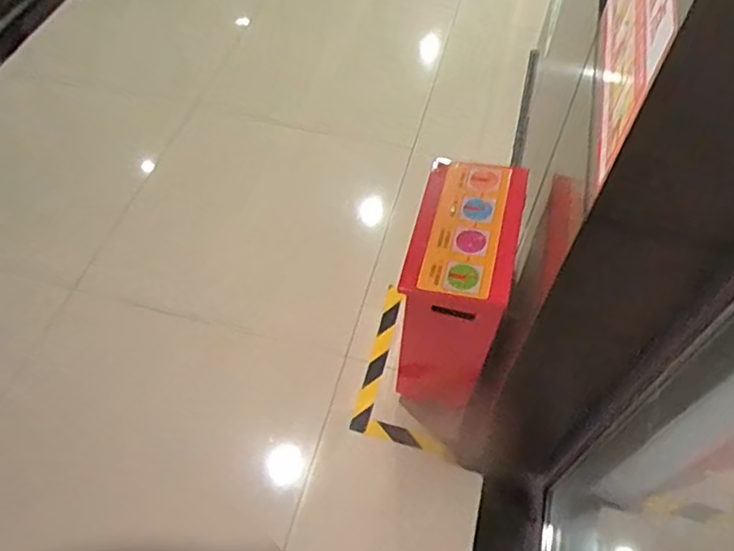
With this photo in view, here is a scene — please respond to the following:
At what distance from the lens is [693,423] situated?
3.038 feet

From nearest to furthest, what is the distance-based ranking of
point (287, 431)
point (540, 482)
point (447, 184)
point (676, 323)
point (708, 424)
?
point (676, 323), point (708, 424), point (447, 184), point (540, 482), point (287, 431)

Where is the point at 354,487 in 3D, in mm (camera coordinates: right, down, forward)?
(-29, 484, 1351)

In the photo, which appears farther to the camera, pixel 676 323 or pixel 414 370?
pixel 414 370

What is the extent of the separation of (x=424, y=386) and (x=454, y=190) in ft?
1.637

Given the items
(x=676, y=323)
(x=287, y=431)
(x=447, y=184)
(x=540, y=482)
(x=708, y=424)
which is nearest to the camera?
(x=676, y=323)

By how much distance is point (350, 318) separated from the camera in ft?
4.919

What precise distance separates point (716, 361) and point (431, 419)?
75.4cm

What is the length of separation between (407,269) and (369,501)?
592 mm

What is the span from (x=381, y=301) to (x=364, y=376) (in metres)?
0.204

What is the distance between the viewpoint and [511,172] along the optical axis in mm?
1117

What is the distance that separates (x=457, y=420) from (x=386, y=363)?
0.699 ft

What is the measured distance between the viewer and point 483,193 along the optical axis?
1.145 metres

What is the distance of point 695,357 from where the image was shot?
733 millimetres

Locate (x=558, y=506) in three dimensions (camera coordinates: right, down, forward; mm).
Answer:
(388, 468, 1198)

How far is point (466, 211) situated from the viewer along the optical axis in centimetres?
109.8

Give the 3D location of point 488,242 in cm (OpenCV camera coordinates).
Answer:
(21.5, -5.8, 104.4)

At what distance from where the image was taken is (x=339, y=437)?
1383 millimetres

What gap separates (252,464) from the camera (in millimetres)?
1431

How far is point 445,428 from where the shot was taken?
4.581 ft

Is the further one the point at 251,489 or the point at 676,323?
the point at 251,489

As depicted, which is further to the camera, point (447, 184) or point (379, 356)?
point (379, 356)

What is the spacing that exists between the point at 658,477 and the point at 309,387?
2.532 ft
